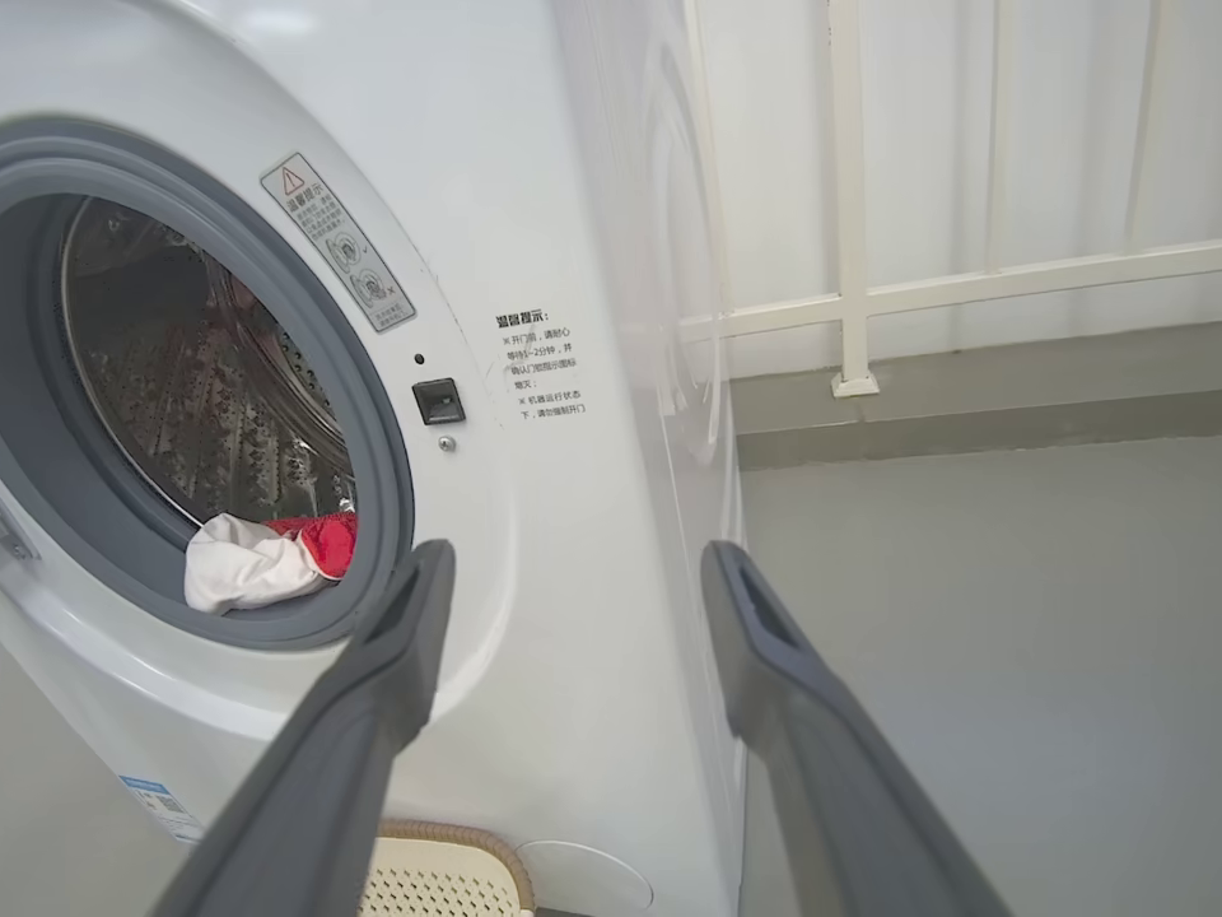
Question: With pixel columns counted from the left edge, is the centre column minus the white garment @ (250, 568)'s column positive or negative?
Answer: positive

Question: After a quarter turn to the right, which edge would the white garment @ (250, 568) be closer to, the top or bottom?
Answer: top

